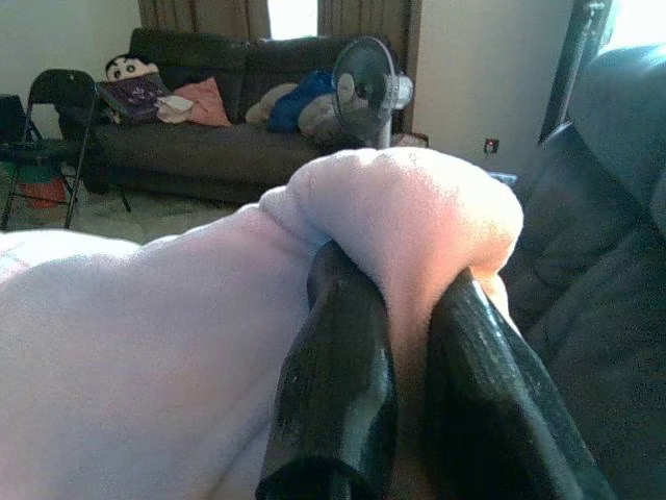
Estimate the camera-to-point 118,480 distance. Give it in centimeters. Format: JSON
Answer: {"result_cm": 7.8}
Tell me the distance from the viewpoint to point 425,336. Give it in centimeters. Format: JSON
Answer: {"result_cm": 6.6}
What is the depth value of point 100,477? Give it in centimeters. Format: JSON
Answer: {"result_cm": 7.9}
